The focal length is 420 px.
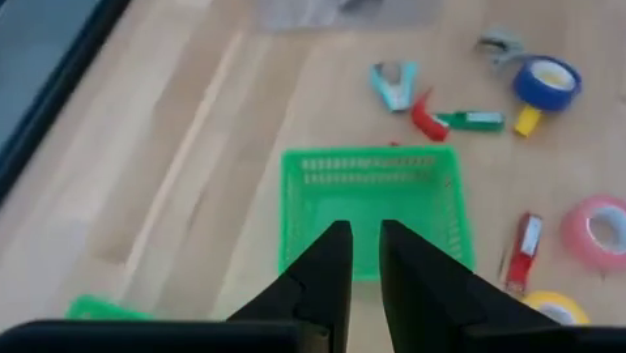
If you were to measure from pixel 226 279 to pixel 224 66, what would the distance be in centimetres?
23.8

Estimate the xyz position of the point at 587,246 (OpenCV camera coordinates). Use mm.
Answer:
(246, 63, 371)

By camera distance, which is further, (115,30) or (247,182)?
(115,30)

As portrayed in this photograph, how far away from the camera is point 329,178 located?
0.399m

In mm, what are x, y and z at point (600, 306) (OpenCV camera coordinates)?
(252, 114, 363)

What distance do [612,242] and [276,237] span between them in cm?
30.9

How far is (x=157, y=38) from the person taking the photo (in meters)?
0.497

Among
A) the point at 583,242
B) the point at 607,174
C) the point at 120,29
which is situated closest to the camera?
the point at 583,242

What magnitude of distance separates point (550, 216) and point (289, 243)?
250mm

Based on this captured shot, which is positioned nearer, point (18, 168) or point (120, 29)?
point (18, 168)

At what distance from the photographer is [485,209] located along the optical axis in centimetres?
40.2

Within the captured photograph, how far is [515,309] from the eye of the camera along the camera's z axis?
6.1 centimetres

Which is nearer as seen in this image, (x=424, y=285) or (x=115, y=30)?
(x=424, y=285)

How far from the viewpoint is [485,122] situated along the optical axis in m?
0.424

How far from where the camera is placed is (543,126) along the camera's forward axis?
1.427 ft

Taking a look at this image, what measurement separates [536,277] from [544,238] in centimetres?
3.9

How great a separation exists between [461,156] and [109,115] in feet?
1.227

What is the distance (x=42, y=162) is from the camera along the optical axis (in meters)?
0.436

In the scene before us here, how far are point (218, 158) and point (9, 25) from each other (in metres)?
1.815

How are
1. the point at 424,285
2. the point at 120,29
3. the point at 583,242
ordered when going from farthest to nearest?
the point at 120,29
the point at 583,242
the point at 424,285

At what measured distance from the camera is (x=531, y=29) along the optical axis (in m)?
0.487

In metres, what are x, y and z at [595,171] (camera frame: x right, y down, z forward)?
(0.283, -0.005, 0.413)

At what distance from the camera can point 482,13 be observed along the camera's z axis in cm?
49.9
